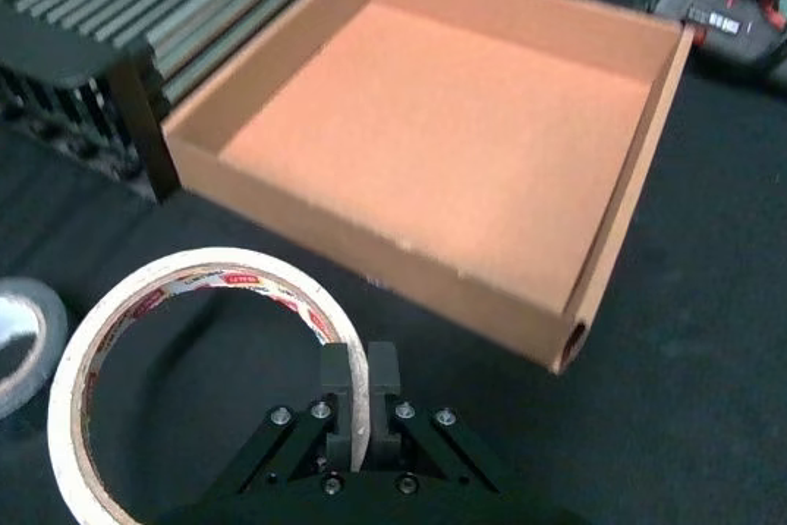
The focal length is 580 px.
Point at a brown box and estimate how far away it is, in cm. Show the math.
Location: (440, 125)
Edges: (269, 26), (633, 206)
Size in the image = sqrt((633 - 269)^2 + (206 - 26)^2) = 406 px
True size: about 20.1 cm
Depth = focal length * true size / size in the image = 580 * 20.1 / 406 = 28.7 cm
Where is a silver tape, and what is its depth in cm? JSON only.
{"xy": [3, 311], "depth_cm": 23.2}
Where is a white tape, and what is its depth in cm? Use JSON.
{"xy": [176, 274], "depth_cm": 19.3}
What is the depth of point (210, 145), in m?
0.300
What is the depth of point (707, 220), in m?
0.267
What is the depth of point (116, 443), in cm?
21.4
